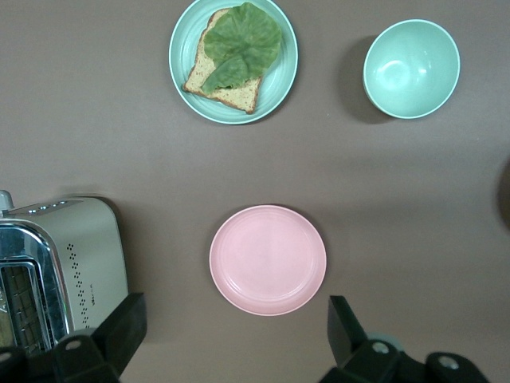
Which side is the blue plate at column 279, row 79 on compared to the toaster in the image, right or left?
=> right
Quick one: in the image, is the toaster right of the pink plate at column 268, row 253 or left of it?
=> left
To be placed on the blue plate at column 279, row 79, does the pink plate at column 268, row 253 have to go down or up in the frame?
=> up
